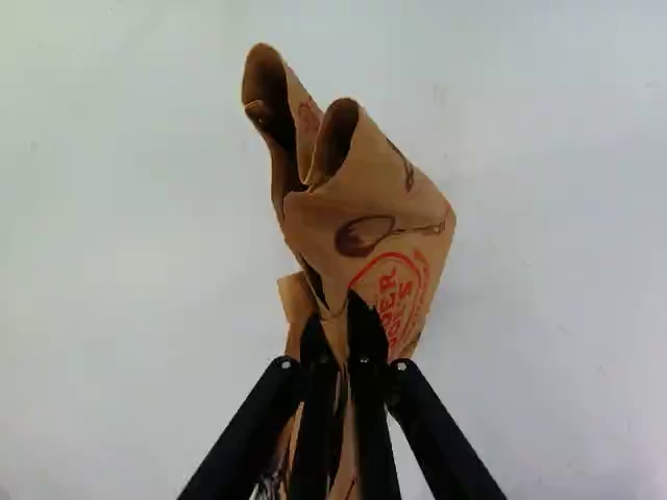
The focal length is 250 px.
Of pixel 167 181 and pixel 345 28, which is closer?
pixel 345 28

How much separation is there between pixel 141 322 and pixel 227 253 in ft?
1.030

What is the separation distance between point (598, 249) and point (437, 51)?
1.436ft

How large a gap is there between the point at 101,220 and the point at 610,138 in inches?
41.22

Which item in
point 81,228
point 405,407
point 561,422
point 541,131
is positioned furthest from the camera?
point 81,228

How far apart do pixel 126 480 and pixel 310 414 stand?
1.099 meters

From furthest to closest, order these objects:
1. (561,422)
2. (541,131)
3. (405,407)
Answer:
(561,422) > (541,131) > (405,407)

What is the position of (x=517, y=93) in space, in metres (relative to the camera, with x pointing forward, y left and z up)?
(0.405, -0.290, 0.279)

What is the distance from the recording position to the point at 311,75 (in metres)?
0.458

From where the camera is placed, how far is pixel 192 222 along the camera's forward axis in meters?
0.547

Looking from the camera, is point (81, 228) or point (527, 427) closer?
point (527, 427)

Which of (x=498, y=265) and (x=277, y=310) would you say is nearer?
(x=498, y=265)

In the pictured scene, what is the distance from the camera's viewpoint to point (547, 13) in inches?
14.96

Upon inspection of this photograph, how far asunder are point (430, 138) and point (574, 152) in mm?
234

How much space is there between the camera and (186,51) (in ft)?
1.619

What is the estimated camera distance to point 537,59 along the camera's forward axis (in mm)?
393

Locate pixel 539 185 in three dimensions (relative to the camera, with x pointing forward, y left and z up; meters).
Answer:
(0.419, -0.336, 0.128)

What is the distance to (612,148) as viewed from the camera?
39.2 cm

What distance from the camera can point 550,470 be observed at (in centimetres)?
49.1

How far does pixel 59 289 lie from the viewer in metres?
0.654

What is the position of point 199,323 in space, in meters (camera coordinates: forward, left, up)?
(0.584, 0.337, -0.147)

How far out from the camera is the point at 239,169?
1.670 feet

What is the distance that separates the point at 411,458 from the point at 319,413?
0.599 m
